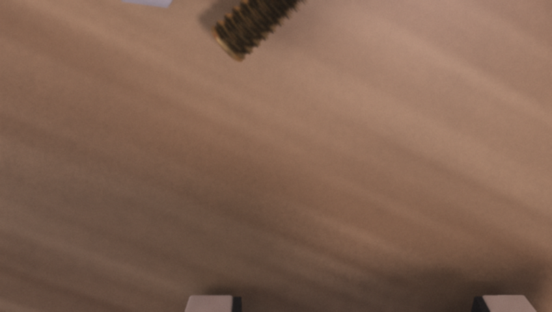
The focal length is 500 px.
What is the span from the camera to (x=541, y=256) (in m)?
0.09

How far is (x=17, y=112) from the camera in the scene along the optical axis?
2.86 inches

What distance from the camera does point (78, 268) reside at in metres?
0.09

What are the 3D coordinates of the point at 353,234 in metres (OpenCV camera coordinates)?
(0.013, 0.013, 0.085)

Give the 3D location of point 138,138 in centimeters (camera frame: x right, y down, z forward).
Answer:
(-2.1, -0.3, 7.5)

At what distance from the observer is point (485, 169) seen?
8.0 centimetres

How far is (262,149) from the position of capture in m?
0.08

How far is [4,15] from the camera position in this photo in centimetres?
6.7

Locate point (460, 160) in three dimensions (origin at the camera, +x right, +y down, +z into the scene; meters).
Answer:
(0.029, 0.001, 0.079)

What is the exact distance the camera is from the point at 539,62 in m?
0.07

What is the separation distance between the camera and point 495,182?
8.1 centimetres

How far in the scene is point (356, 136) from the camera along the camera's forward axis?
3.01 inches
